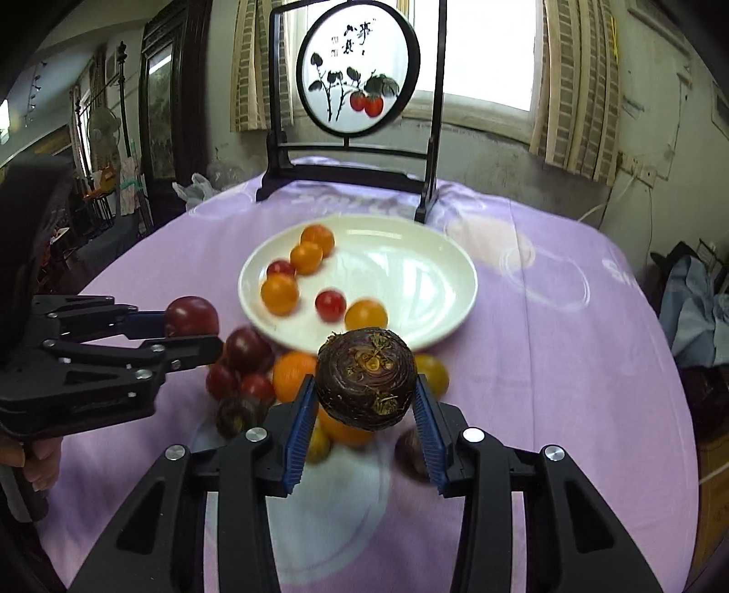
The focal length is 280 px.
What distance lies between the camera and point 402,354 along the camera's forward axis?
0.114 metres

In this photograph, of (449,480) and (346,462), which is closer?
(449,480)

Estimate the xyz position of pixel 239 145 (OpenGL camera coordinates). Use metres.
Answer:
(-0.680, 0.887, -1.210)

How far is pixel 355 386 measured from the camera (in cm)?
10.4

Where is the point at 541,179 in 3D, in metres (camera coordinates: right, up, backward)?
(0.671, 0.501, -0.838)

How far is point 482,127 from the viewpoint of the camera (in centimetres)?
81.7

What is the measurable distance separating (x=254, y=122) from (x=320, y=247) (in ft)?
3.210

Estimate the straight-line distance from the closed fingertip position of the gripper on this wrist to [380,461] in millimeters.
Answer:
83

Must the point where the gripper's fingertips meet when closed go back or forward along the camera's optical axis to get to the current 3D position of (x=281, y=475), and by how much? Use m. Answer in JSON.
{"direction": "back", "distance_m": 0.067}

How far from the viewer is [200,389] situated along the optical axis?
8.26 inches

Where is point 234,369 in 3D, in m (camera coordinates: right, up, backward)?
(-0.107, -0.048, -0.209)

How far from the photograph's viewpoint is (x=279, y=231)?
410mm

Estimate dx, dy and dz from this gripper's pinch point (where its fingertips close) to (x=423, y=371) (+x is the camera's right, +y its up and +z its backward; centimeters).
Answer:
(4.0, -0.8, -7.0)

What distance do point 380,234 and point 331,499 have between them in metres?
0.321

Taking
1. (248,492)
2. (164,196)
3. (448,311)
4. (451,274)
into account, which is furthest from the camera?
(164,196)

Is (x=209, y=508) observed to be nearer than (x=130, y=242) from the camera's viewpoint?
Yes

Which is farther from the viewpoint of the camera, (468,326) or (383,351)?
(468,326)

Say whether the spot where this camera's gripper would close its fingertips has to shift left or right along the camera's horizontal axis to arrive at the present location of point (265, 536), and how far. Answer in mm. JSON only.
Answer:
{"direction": "left", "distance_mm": 23}

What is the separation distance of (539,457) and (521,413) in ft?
0.536

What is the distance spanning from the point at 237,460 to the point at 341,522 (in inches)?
5.00

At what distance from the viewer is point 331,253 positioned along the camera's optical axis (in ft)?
1.173

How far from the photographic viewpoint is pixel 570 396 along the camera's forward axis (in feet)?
0.669

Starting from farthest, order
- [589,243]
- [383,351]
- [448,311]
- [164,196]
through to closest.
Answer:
[164,196] > [589,243] > [448,311] > [383,351]

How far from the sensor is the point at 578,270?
34.6 cm

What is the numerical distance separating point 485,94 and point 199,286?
112.6 centimetres

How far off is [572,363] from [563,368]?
1.6cm

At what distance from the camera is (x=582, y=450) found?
16.2 cm
